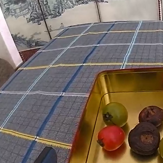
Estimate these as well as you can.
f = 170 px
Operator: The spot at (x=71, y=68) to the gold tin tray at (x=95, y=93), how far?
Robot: 18.1 centimetres
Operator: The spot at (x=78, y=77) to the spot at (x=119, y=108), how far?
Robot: 17.1 centimetres
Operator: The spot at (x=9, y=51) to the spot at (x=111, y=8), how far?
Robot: 123.5 centimetres
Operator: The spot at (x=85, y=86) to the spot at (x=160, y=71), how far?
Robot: 15.3 centimetres
